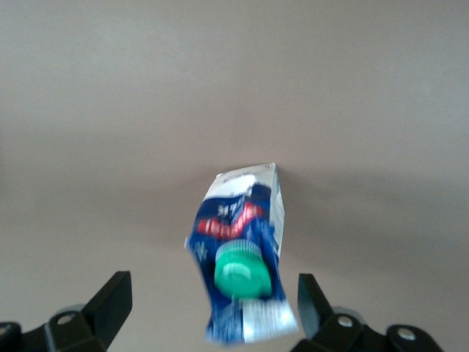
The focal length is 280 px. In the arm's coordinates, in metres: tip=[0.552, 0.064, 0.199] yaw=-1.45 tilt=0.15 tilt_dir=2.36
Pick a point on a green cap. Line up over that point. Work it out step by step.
Green cap: at (242, 271)
Spot straight below the gripper: (218, 276)
Error right in the picture ≈ 0.014 m
Error up in the picture ≈ 0.005 m
Picture right, in the arm's axes = (cos(yaw), sin(yaw)) = (cos(-1.45), sin(-1.45)) = (0.121, -0.993)
Picture up, in the arm's axes = (-sin(yaw), cos(yaw)) = (0.993, 0.121)
Move = error right * picture right + error up * picture up = 0.014 * (0.121, -0.993) + 0.005 * (0.993, 0.121) = (0.007, -0.013) m
New position = tip + move = (0.552, 0.064) + (0.007, -0.013) = (0.559, 0.051) m
Length of the move = sqrt(0.007^2 + (-0.013)^2) = 0.015 m
Lined up to begin with (within 0.02 m)? 0.015 < 0.02, so yes
